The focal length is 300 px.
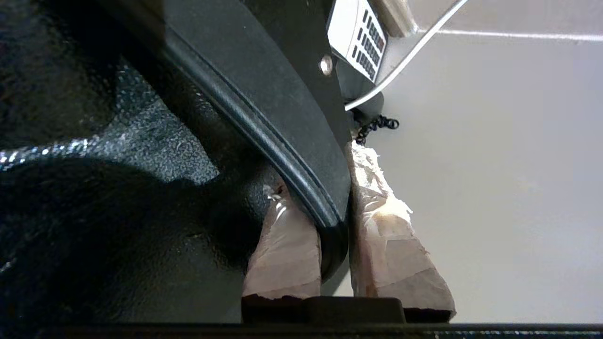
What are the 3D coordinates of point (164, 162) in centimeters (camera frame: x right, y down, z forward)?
(-4.3, -0.2, 9.4)

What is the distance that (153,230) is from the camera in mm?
94

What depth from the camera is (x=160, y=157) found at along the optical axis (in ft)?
0.305

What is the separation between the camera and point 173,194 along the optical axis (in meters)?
0.098

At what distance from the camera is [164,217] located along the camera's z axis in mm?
96

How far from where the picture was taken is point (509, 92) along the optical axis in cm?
38.8

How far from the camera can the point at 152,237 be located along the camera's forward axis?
3.71 inches

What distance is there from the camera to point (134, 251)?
9.0 cm

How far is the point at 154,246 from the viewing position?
0.314 feet

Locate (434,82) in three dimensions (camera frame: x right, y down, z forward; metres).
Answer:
(0.189, -0.126, 0.436)

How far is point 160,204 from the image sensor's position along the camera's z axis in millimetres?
95
